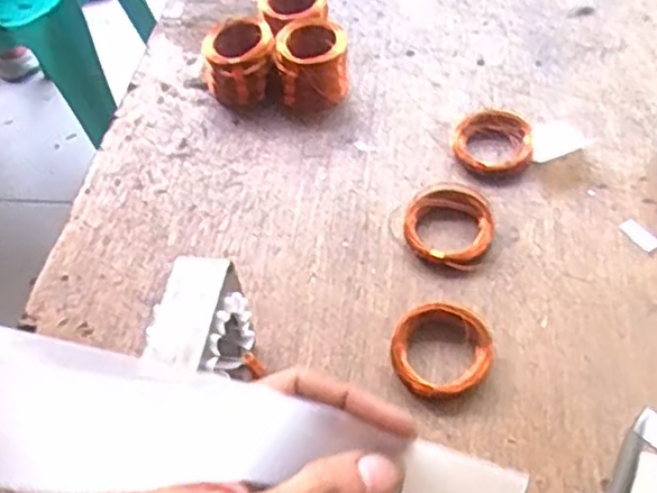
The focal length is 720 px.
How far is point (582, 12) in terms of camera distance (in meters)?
0.557

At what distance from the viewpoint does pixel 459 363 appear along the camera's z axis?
14.75 inches

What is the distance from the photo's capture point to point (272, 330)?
0.400 metres

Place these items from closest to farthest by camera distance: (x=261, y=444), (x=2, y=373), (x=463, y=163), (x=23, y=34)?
(x=2, y=373)
(x=261, y=444)
(x=463, y=163)
(x=23, y=34)

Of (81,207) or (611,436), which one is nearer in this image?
(611,436)

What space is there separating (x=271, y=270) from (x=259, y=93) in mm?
155

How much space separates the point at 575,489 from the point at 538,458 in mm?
21

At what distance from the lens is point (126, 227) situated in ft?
1.493

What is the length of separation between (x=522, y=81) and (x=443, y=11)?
10.5 centimetres

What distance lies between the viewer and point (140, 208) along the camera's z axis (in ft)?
1.524

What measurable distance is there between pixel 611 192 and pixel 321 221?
0.584ft

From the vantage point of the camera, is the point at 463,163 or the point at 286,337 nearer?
the point at 286,337

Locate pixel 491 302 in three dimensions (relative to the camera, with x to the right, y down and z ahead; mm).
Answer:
(90, 31, 397)

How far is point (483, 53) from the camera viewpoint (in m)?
0.535

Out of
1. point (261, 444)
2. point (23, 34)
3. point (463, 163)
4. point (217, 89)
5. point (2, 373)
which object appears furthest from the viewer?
point (23, 34)

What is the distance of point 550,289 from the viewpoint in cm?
40.0

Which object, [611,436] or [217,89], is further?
[217,89]

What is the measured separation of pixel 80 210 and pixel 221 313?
0.188 meters

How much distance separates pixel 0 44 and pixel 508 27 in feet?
2.638

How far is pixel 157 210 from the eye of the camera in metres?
0.464

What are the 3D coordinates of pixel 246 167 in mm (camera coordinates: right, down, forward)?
(-55, -52, 481)

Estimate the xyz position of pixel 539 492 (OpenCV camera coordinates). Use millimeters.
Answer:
(97, 113, 330)

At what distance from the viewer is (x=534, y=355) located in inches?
14.77
